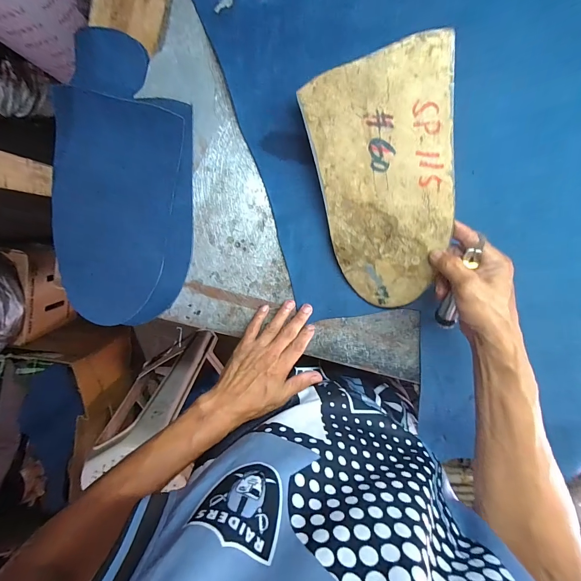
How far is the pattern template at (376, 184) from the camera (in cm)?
36.1
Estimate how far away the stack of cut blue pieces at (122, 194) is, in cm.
39.9
